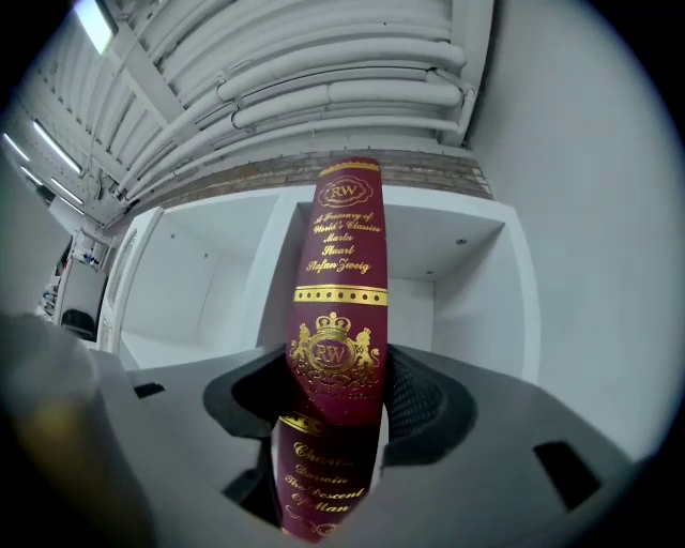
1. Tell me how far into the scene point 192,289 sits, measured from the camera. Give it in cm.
approximately 39.1 cm
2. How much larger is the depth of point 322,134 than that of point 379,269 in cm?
approximately 68.9 cm
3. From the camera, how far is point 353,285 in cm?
approximately 7.4 cm
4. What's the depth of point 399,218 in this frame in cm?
approximately 18.6 cm
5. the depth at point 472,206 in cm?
approximately 15.3 cm
